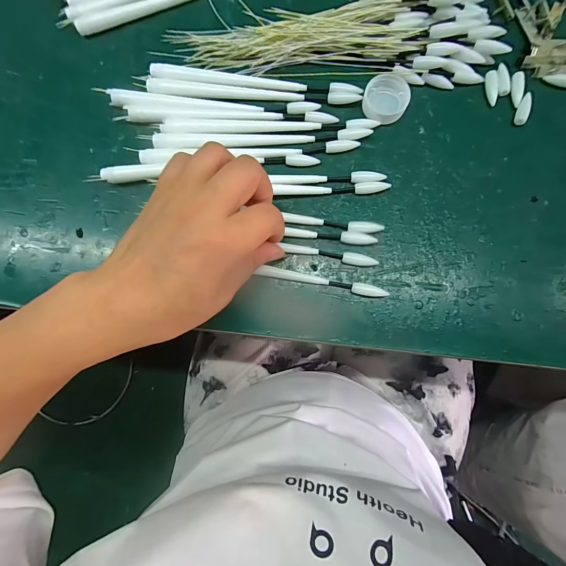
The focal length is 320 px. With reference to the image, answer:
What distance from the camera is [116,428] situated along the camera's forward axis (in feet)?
2.930

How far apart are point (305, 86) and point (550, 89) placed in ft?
0.592

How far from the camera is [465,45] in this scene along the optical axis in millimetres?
231

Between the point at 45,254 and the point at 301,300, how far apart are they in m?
0.195

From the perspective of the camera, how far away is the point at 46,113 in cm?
25.3

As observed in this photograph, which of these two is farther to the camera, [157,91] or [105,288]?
[157,91]

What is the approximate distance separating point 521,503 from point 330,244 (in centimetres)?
79.3

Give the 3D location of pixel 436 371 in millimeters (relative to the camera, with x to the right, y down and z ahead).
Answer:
(200, 116, 413)

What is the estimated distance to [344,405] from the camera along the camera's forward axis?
349 mm

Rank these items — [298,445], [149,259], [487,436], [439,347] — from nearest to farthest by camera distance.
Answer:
1. [149,259]
2. [439,347]
3. [298,445]
4. [487,436]

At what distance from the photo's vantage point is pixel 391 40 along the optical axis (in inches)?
9.28

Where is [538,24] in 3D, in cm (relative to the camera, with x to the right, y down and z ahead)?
(19.0, -19.2, 23.9)

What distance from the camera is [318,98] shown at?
242 millimetres

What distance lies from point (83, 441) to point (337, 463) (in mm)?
836

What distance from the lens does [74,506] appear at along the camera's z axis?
784 millimetres

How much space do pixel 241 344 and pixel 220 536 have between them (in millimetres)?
246

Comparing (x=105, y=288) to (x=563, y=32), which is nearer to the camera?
(x=105, y=288)

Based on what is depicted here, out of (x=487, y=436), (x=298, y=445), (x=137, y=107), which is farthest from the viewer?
(x=487, y=436)

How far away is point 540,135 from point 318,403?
0.303m

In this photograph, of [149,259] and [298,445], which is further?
[298,445]

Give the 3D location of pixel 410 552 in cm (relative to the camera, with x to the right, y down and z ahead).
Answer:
(7.9, 16.7, 19.6)

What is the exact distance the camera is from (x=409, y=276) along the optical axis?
0.224 meters

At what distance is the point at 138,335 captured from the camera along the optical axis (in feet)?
0.553
